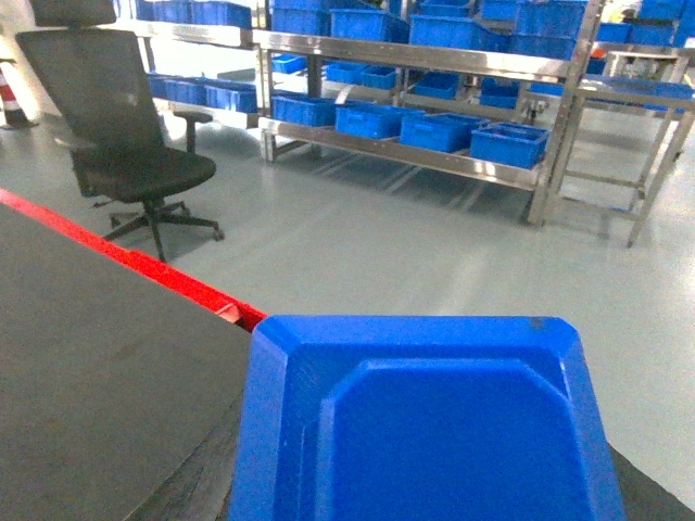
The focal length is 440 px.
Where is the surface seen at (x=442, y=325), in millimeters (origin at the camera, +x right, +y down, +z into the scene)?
(13, 8, 70)

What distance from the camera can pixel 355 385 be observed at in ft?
0.21

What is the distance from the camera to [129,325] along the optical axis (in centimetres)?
53.2

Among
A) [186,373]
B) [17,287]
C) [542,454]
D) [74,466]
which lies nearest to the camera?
[542,454]

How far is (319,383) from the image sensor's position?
0.218 ft

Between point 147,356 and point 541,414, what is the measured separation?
50.4cm

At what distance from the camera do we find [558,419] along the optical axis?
0.06 meters

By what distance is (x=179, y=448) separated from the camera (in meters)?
0.39

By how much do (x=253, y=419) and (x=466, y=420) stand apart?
31 millimetres

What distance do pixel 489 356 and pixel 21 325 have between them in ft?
2.05

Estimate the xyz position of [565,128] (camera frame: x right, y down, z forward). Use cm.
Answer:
(109.7, -76.8, 232.8)

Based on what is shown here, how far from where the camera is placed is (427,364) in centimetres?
6.5

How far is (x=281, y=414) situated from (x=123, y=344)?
0.51 meters

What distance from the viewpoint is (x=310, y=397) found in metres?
0.07

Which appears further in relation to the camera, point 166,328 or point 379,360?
point 166,328

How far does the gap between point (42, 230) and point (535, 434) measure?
863mm

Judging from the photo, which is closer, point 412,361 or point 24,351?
point 412,361

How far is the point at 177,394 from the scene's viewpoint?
44.6 cm

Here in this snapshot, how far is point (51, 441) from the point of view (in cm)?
39.1

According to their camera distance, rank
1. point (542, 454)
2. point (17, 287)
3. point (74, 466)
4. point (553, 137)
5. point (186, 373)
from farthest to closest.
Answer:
point (553, 137) > point (17, 287) > point (186, 373) > point (74, 466) > point (542, 454)

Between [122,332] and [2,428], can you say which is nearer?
[2,428]

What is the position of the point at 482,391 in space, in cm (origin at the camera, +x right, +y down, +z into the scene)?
(1.8, 1.7, 6.4)

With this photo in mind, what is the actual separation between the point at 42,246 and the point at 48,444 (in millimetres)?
415
